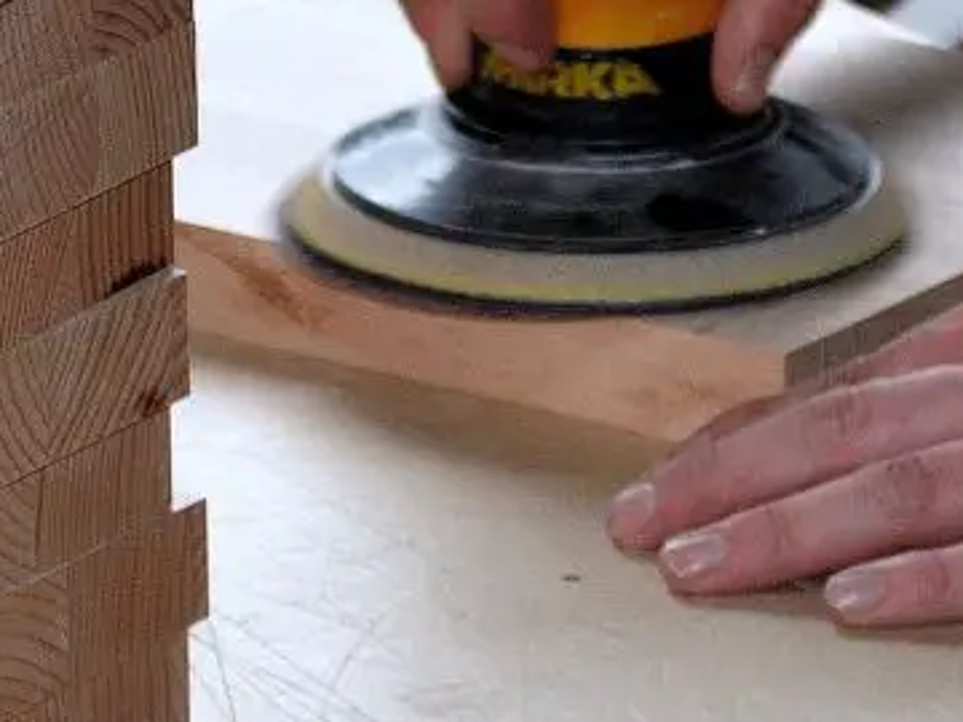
Checking: how far is the orbital sander at pixel (x=605, y=140) from the wooden offcut at pixel (x=664, y=375)?
Answer: 0.08 metres.
Say the depth of the wooden offcut at pixel (x=664, y=375).
Answer: 1.22 metres.
